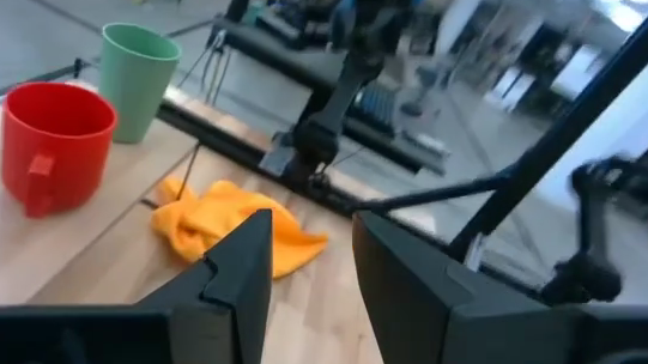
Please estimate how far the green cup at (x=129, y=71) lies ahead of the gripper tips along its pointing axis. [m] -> 0.327 meters.
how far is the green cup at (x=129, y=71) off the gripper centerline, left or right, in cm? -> Left 17.2 centimeters.
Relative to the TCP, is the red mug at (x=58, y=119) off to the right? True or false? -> False.
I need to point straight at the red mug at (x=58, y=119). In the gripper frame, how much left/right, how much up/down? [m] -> Left 0.219 meters, down 0.033 meters.
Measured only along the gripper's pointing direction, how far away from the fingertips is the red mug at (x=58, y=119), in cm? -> 25.6 centimeters.
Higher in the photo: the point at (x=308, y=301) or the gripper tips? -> The gripper tips.
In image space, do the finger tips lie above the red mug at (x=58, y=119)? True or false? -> False.
